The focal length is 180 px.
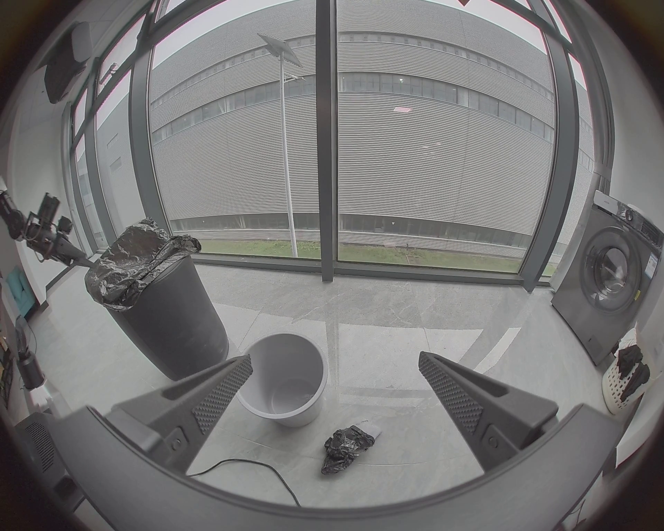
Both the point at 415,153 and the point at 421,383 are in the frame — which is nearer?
the point at 421,383

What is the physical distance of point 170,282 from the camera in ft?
1.270

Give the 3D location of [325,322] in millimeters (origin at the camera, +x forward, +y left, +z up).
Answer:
(766, 28, -246)

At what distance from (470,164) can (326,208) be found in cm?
76.6

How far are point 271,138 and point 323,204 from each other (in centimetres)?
46.0

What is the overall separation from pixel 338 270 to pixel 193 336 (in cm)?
77.9

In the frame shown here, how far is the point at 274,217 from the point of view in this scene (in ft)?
3.334

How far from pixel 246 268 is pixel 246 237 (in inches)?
8.18

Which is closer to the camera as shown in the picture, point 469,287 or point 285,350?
point 285,350

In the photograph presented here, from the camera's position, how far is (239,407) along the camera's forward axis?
44.5cm

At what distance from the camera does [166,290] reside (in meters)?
0.381

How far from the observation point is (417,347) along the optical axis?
0.632m

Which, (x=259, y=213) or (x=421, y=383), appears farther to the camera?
(x=259, y=213)

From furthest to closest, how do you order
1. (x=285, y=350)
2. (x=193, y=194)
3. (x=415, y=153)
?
(x=193, y=194) → (x=415, y=153) → (x=285, y=350)

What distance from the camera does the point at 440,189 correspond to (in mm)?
777

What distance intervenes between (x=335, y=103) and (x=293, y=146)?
0.294m

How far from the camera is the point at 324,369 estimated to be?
15.62 inches

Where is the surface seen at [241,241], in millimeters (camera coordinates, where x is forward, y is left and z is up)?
(1139, 618, 170)

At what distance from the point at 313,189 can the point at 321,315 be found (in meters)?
0.639

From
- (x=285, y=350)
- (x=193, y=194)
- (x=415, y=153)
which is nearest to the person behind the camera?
(x=285, y=350)

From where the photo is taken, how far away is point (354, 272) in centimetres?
103.0

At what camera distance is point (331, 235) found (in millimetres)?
901

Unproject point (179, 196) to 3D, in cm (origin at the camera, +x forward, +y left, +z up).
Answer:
(101.4, 111.8, 50.9)
